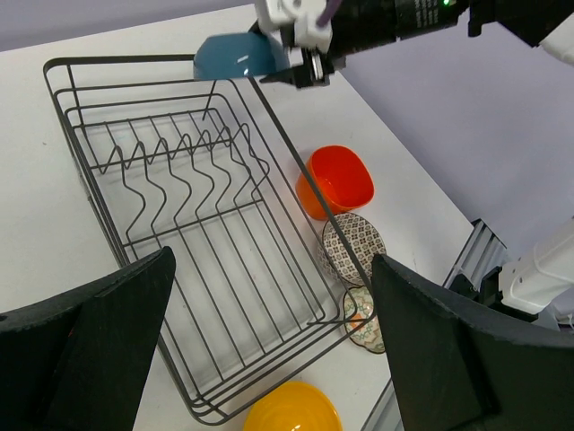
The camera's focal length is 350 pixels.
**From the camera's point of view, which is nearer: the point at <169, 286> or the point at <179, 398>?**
The point at <169, 286>.

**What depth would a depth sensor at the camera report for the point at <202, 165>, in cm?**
Approx. 52.3 centimeters.

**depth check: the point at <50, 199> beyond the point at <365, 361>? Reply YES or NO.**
NO.

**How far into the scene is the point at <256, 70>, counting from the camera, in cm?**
Approx. 36.2 centimeters.

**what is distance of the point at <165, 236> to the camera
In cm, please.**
Approx. 45.3 centimeters.

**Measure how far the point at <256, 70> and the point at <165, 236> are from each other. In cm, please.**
Approx. 23.4 centimeters.

